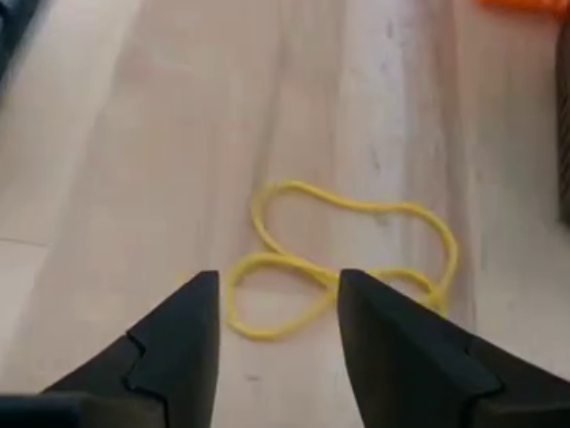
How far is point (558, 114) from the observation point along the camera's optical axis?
0.20 metres

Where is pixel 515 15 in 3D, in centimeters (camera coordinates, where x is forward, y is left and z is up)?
(22.9, -9.9, 8.6)

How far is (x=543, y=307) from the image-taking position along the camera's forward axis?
6.56 inches

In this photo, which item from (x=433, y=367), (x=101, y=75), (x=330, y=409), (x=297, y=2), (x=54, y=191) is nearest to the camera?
(x=433, y=367)

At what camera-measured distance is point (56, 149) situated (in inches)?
7.28

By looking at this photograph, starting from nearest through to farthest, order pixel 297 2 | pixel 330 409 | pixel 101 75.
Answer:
pixel 330 409
pixel 101 75
pixel 297 2

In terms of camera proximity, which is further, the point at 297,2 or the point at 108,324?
the point at 297,2

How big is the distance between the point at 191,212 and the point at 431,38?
128mm

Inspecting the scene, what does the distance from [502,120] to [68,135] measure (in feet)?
0.54

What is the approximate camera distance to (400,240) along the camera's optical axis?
0.574 ft

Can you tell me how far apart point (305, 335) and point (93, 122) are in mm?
114

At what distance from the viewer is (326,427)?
5.75 inches

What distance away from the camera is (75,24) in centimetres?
21.7

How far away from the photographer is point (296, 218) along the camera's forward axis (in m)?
0.18

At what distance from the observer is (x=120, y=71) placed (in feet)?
0.67

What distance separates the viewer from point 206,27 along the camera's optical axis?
21.9 centimetres

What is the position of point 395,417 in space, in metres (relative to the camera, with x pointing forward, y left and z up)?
(0.080, -0.017, -0.031)

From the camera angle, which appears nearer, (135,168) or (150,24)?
(135,168)

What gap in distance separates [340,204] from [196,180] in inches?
2.03

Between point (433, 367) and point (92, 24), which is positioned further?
point (92, 24)

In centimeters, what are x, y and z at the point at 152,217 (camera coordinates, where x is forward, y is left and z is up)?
(17.4, 4.6, -0.1)

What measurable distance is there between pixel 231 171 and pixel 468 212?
83mm
